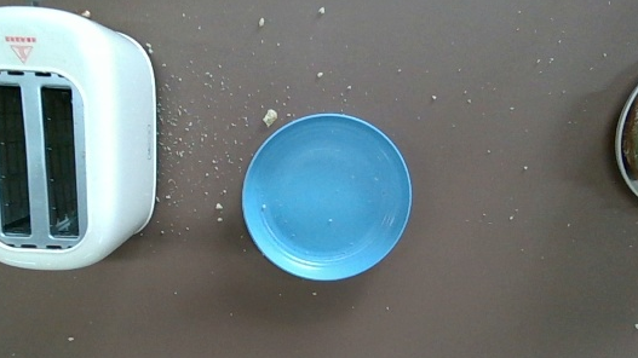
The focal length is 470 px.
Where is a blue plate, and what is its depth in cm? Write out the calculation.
Position in the image: (327, 192)
Opposite edges: (242, 197), (411, 197)
Span in pixels = 411 - 242 = 169 px
Physical span ≈ 19.6 cm
Distance = focal length × physical span / span in pixels = 470 × 19.6 / 169 = 54.5 cm
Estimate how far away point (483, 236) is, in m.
0.584
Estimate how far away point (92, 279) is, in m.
0.582
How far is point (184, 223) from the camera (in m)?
0.569
